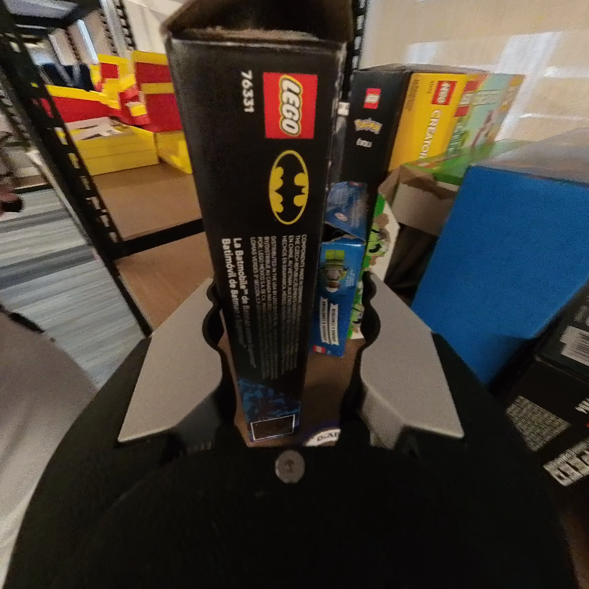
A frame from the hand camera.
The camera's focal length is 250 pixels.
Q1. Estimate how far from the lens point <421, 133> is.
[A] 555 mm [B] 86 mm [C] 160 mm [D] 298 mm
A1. D

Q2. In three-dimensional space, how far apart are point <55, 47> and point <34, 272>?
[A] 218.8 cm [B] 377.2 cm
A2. A

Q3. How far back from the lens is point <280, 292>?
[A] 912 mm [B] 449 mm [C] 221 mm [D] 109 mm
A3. D

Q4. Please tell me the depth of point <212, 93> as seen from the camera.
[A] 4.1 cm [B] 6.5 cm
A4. B

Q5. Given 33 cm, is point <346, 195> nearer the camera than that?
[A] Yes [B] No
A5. A

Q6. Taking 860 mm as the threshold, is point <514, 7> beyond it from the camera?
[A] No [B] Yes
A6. A

